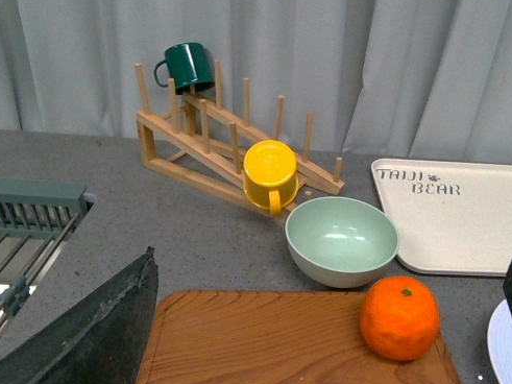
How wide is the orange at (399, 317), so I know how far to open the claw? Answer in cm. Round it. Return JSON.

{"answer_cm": 7}

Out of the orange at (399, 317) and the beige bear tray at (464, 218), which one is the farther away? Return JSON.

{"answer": "beige bear tray"}

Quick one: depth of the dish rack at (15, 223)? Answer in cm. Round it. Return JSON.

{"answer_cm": 63}

